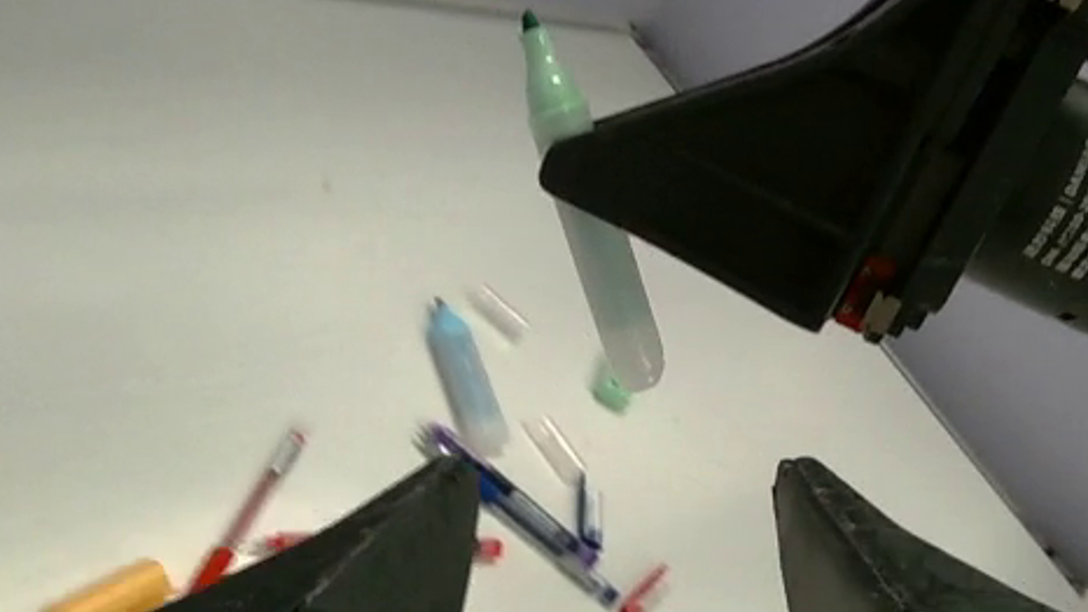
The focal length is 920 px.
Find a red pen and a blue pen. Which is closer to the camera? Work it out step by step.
Red pen: at (293, 442), depth ≈ 43.6 cm
Blue pen: at (538, 524), depth ≈ 48.4 cm
Depths: 43.6 < 48.4
Closer: red pen
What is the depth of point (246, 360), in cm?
45.0
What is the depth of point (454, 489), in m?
0.136
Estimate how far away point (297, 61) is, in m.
0.612
